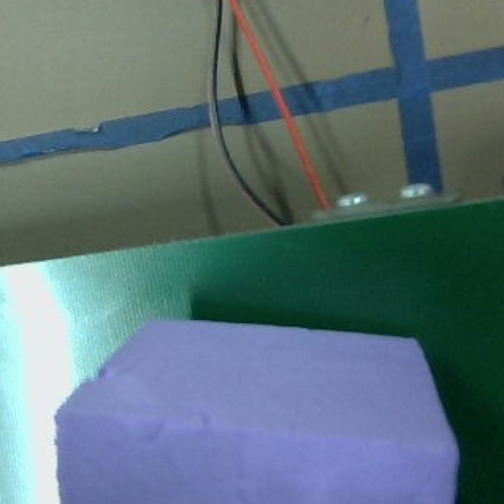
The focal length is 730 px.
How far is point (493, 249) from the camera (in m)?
0.16
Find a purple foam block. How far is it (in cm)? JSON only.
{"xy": [251, 468], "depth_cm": 12.0}
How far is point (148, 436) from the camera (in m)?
0.12
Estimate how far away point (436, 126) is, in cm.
22.4
